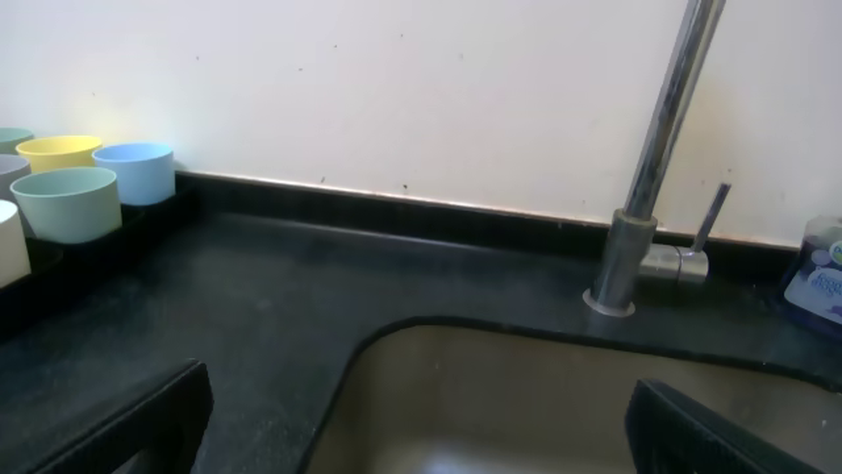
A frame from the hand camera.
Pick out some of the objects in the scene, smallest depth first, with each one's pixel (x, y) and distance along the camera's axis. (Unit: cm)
1. sink: [426, 399]; 30.8 cm
2. black tray: [61, 275]; 34.7 cm
3. green cup: [61, 206]; 35.8 cm
4. metal faucet: [629, 252]; 36.1 cm
5. dish soap bottle: [811, 292]; 38.7 cm
6. yellow cup: [42, 154]; 44.6 cm
7. blue cup: [145, 174]; 44.7 cm

